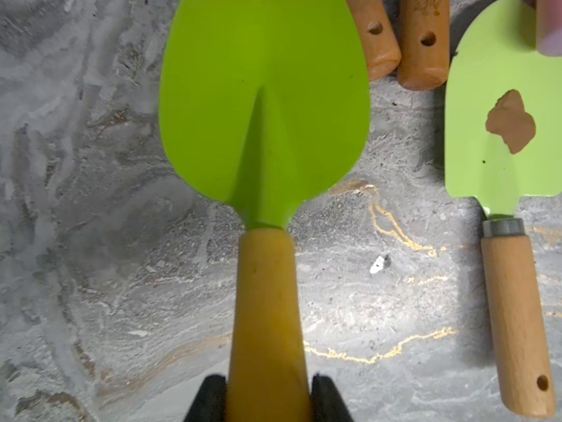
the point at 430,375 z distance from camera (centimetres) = 20.5
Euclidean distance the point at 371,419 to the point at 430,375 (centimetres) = 4.2
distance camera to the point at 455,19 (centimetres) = 18.5
